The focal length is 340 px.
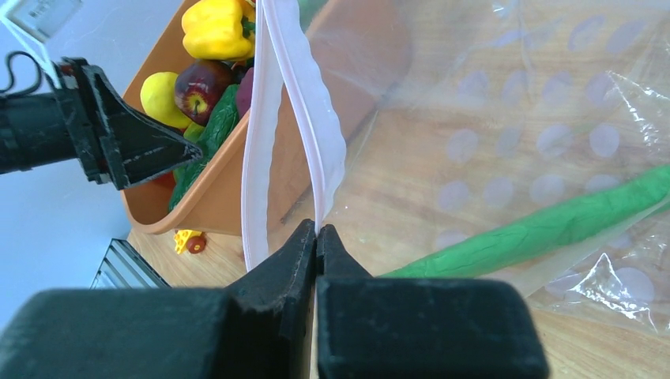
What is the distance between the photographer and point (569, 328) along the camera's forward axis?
0.27 meters

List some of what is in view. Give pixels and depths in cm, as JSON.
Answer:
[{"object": "yellow pepper", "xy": [215, 28], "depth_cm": 36.9}]

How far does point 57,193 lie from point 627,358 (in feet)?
2.77

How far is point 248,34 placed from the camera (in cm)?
38.2

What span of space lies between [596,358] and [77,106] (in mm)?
437

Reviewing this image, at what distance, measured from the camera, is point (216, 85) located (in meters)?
0.38

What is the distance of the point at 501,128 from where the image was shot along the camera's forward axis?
33.9 centimetres

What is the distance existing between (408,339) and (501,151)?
34.7cm

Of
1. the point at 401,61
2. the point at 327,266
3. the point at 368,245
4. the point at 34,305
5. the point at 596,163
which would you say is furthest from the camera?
the point at 401,61

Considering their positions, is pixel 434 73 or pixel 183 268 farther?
pixel 183 268

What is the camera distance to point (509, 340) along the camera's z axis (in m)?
0.03

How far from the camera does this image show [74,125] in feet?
0.84

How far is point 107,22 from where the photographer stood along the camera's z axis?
622 millimetres

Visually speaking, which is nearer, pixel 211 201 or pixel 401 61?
pixel 211 201

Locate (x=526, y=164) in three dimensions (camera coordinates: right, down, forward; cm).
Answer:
(18.4, -2.2, 31.7)

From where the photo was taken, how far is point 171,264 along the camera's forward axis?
0.59 m

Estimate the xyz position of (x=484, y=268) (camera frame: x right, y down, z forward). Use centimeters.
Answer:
(13.2, 6.9, 29.0)

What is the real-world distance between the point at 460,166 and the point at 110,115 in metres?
0.33
